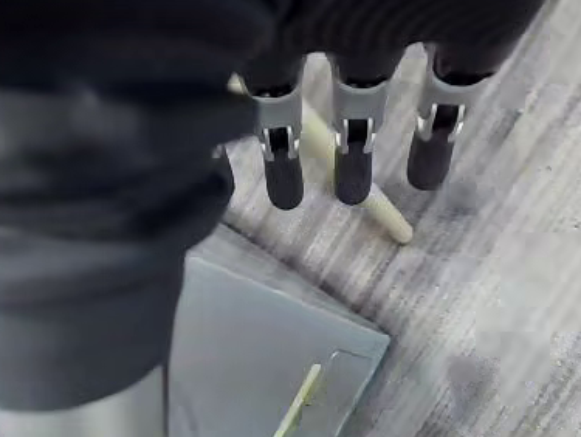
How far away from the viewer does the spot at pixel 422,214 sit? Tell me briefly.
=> The camera is 64.4 cm from the spot at pixel 422,214.
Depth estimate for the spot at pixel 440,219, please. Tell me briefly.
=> Roughly 62.9 cm from the viewpoint.
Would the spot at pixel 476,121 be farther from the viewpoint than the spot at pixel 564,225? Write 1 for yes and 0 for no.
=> 1
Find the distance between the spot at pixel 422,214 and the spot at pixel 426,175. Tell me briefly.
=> Approximately 48.7 cm.
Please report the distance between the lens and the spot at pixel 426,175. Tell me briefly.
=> It's about 17.2 cm away.
